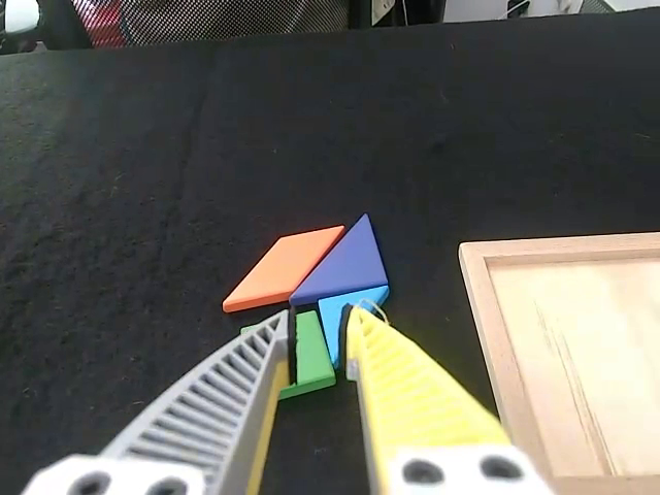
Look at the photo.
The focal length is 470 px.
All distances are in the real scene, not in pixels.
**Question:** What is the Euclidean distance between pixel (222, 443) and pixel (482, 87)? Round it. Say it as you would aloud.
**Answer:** Thirty-two centimetres

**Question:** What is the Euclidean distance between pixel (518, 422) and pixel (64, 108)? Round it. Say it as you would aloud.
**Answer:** Thirty-five centimetres

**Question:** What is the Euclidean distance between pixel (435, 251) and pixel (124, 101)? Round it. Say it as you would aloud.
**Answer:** Twenty-five centimetres

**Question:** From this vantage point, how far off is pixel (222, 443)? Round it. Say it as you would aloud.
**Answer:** Eight centimetres

